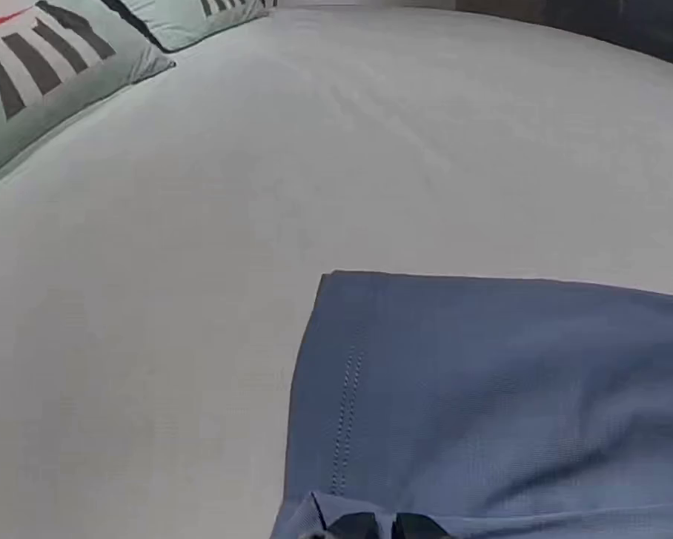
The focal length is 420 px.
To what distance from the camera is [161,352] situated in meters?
0.172

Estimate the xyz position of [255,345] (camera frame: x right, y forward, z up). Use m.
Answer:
(-0.034, 0.171, -0.031)

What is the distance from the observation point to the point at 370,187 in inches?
9.98

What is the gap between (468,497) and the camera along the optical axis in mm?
118

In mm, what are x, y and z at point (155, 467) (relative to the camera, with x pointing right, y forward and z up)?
(-68, 133, -68)

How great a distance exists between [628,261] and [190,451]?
0.761 ft

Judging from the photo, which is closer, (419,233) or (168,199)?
(419,233)

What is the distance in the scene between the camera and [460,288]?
0.607 feet

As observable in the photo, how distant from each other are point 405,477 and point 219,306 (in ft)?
0.368

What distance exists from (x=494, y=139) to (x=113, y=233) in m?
0.279

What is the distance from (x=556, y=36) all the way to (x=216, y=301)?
3.590 feet

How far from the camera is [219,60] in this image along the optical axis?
575 millimetres

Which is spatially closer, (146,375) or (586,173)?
(146,375)

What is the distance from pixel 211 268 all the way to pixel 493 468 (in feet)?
0.522

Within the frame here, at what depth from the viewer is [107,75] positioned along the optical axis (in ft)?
1.494

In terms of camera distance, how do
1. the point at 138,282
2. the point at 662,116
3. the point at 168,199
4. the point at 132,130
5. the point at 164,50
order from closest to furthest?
1. the point at 138,282
2. the point at 168,199
3. the point at 132,130
4. the point at 662,116
5. the point at 164,50

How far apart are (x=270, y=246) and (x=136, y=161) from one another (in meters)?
0.179

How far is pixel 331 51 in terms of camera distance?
56.1cm

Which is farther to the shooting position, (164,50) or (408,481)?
(164,50)

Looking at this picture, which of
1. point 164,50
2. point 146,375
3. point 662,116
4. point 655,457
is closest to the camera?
point 655,457

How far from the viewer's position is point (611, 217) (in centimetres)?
22.7

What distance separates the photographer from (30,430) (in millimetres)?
144

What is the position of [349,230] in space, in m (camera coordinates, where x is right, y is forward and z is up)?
(0.007, 0.222, 0.021)
